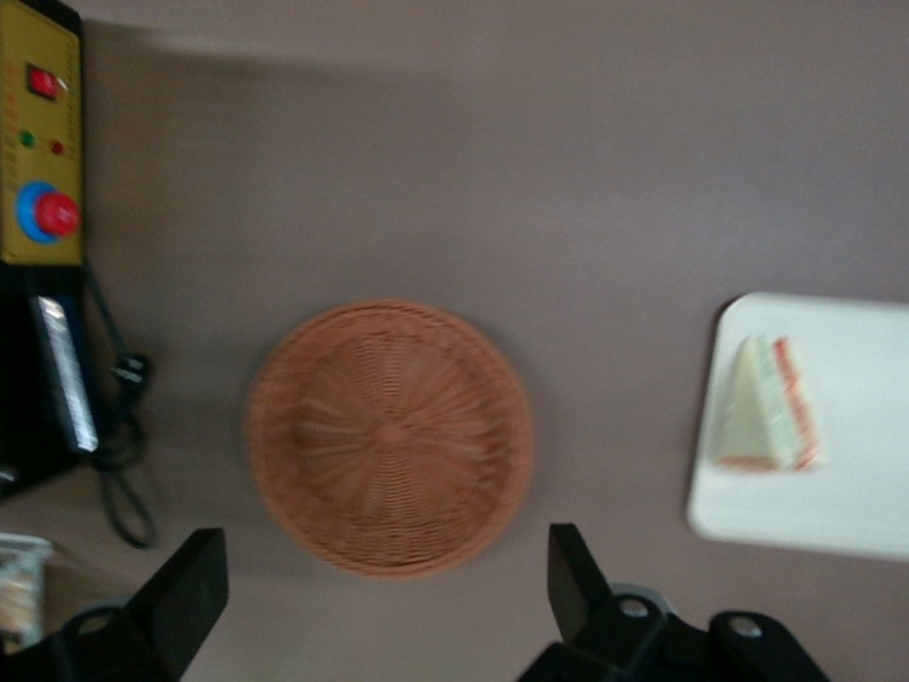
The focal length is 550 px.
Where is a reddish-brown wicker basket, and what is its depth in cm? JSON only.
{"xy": [391, 434], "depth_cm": 60.0}
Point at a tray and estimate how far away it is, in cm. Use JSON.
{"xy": [858, 482], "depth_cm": 58.7}
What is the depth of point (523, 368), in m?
0.593
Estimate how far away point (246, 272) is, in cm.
59.6
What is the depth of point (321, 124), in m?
0.571
